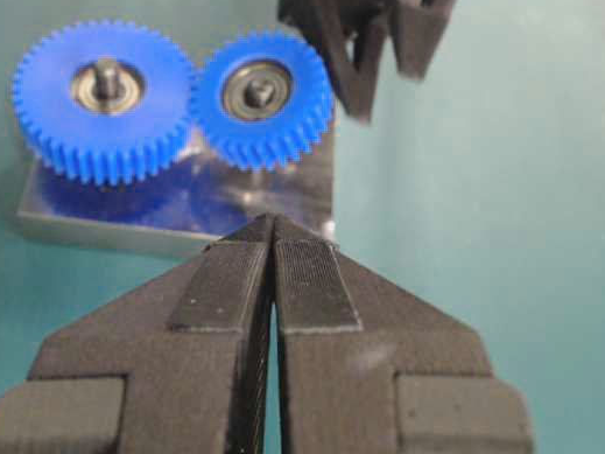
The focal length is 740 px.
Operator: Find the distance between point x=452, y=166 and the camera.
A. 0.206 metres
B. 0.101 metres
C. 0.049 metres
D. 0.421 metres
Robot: D.
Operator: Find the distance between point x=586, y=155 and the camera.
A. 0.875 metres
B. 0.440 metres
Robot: B.
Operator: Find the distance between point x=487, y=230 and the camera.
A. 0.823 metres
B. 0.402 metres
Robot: B.
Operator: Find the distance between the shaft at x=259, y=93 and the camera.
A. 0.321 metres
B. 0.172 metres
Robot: A.
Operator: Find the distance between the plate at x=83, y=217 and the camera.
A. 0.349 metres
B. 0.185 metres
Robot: A.
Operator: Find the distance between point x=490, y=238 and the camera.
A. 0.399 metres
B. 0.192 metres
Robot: A.
